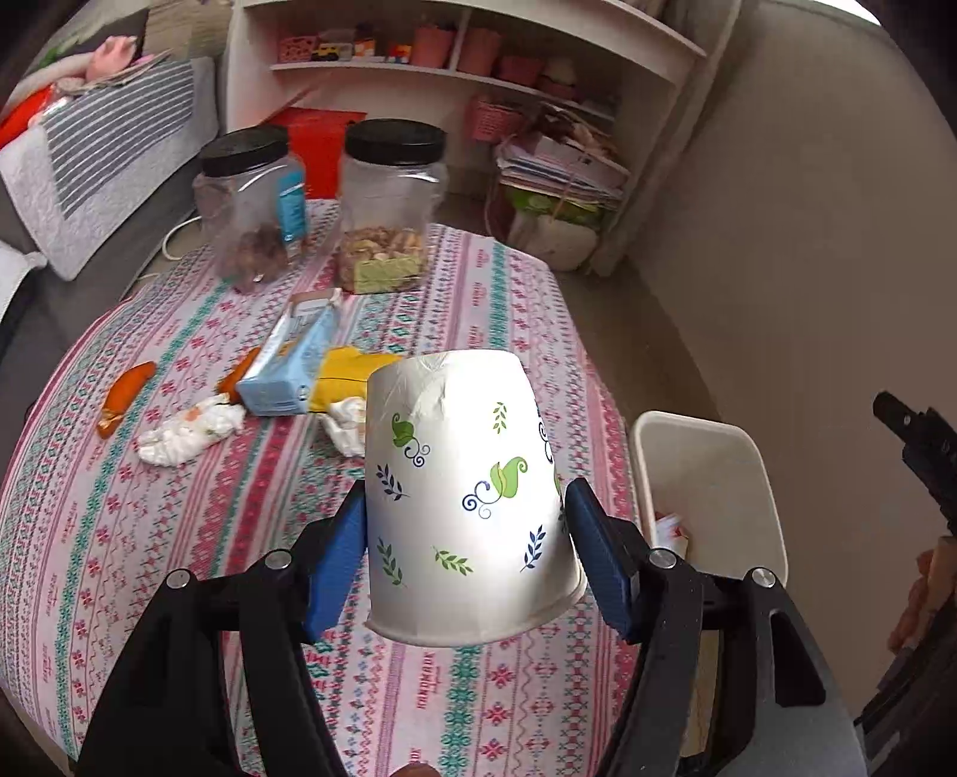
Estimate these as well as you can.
1. For a two-finger grasp, how wide is the upside-down paper cup, in cm?
6.0 centimeters
2. quick check: the counter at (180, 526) or the upside-down paper cup closer to cam?
the upside-down paper cup
